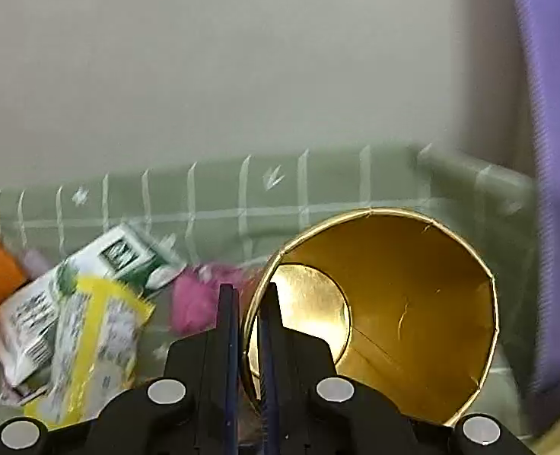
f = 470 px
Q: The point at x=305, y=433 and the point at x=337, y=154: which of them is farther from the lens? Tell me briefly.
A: The more distant is the point at x=337, y=154.
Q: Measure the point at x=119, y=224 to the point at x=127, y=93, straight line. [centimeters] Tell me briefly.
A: The distance is about 11.9 cm.
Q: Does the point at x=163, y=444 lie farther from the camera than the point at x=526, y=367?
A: no
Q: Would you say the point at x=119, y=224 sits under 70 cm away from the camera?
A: yes
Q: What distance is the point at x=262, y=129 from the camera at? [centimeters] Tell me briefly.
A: Roughly 37.0 cm from the viewpoint.
